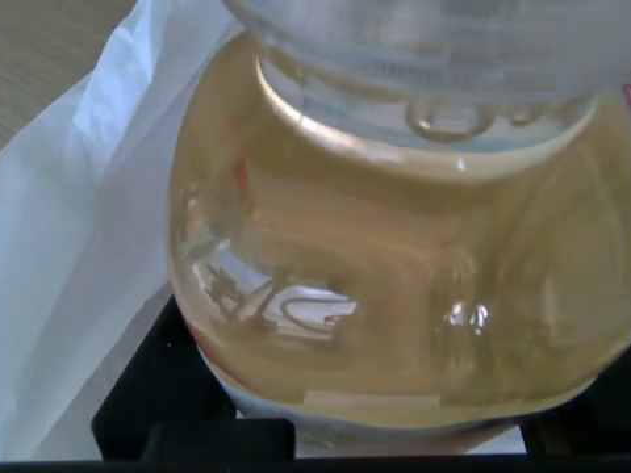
1. How far is the spot at (x=34, y=45) from me, looking through this camera?
1) 28.2 cm 2) 13.3 cm 3) 59.9 cm
1
2. Is distance camera to the spot at (x=129, y=317) smaller than 8 cm?
1) No 2) Yes
1
3. Which sits in front relative to the camera, the spot at (x=134, y=51) or the spot at (x=74, y=51)?
1) the spot at (x=134, y=51) 2) the spot at (x=74, y=51)
1
4. what depth is the spot at (x=62, y=121) at
1) 9.5 cm 2) 16.2 cm
2
